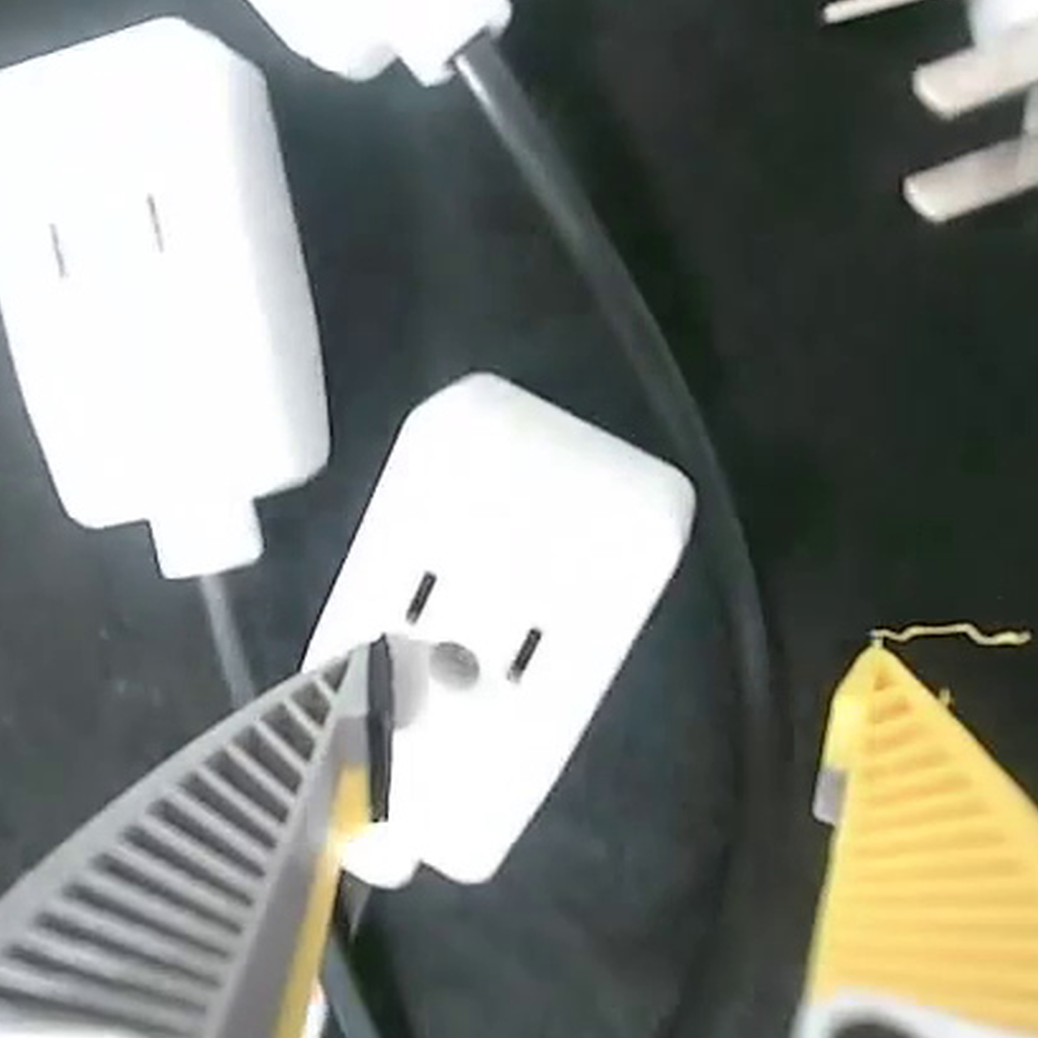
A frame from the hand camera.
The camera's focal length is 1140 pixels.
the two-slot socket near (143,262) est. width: 3.6 centimetres
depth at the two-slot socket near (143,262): 13.1 centimetres
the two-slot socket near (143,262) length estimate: 6.2 centimetres
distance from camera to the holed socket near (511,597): 12.8 centimetres
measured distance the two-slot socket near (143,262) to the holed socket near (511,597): 5.7 centimetres
